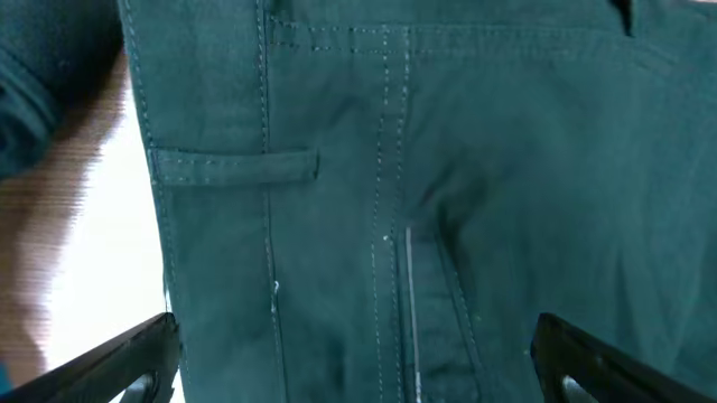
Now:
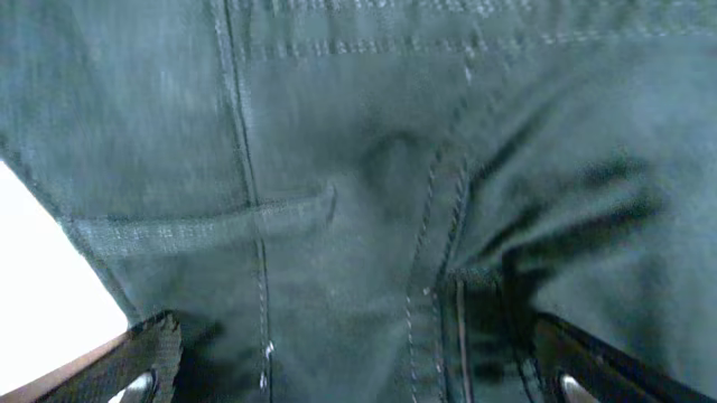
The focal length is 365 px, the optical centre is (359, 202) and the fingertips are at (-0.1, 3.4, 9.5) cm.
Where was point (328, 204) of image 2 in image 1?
[314, 160]
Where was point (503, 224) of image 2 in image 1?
[432, 179]
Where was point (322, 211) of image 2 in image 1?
[310, 164]
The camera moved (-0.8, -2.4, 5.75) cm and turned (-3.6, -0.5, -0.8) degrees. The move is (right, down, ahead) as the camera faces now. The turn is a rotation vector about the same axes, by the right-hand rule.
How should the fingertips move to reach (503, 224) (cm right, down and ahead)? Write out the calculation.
In image 1: (432, 179)
Lens distortion: small
Corrected for the turn = (432, 179) rotated by (3.6, 0.5, 0.8) degrees = (436, 157)
Parallax in x = 436 - 503 = -67 px
Pixels from centre = 436 - 359 = 77 px
Depth = (focal length * move right - pixels from centre * move ahead) / parallax = (365 * (-0.8) - 77 * 5.75) / (-67) = (-292 - 442.75) / (-67) = -734.75 / (-67) = 11.0 cm
Right of the camera = (x - centre x) * depth / focal length = (503 - 359) * 11.0 / 365 = 4.3 cm
Down from the camera = (y - centre y) * depth / focal length = (224 - 202) * 11.0 / 365 = 0.7 cm
Offset = (right, down, depth) - fingertips = (4.3, 0.7, 11.0) - (-0.1, 3.4, 9.5) = (4.4, -2.7, 1.5) cm
Between the fingers? no
